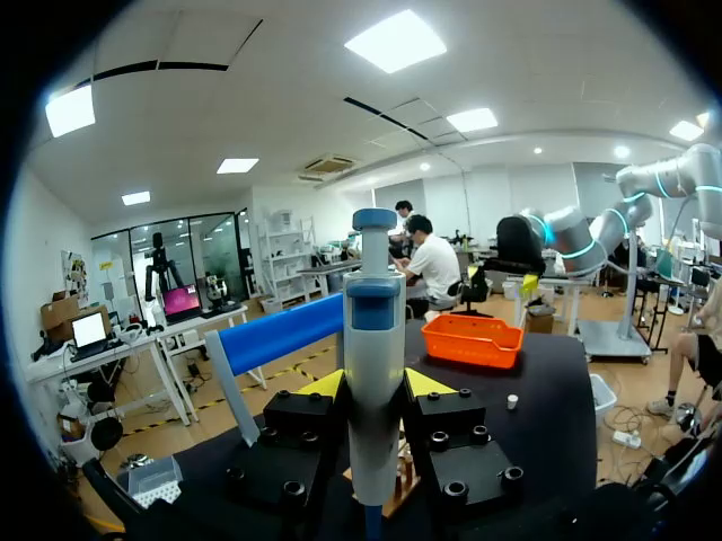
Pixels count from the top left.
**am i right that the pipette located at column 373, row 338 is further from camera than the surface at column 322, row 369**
No

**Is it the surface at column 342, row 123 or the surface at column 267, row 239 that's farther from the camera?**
The surface at column 267, row 239

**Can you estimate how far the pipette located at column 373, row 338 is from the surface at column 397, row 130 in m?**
About 3.6 meters

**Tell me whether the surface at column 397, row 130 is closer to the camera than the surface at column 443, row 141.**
Yes

